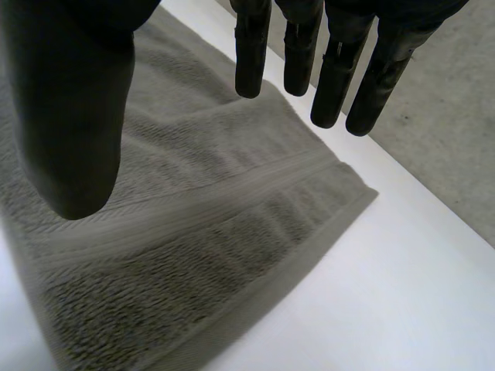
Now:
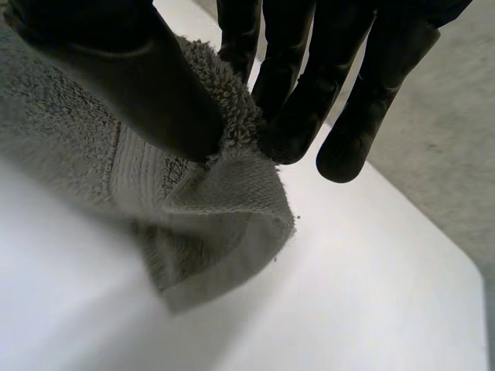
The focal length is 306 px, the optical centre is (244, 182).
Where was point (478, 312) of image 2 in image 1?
out of view
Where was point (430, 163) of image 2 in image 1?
out of view
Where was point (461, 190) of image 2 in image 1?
out of view
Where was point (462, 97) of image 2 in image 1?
out of view
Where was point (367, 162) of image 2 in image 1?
[429, 191]
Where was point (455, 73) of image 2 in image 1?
out of view
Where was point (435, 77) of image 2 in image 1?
out of view
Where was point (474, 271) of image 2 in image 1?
out of view
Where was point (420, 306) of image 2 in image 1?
out of view
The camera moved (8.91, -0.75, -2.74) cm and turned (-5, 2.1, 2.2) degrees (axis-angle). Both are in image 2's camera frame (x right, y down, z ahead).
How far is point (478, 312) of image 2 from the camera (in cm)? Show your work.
Same point in image 1: out of view, so can't triangulate
Depth ~ 48.6 cm
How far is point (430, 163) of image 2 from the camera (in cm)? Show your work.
Same point in image 1: out of view, so can't triangulate
Depth ~ 60.2 cm
